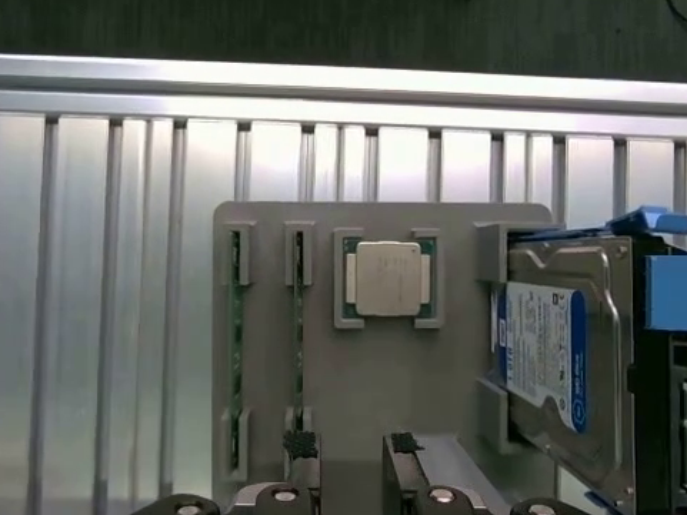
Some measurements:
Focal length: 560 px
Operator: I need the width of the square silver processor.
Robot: 0.043 meters
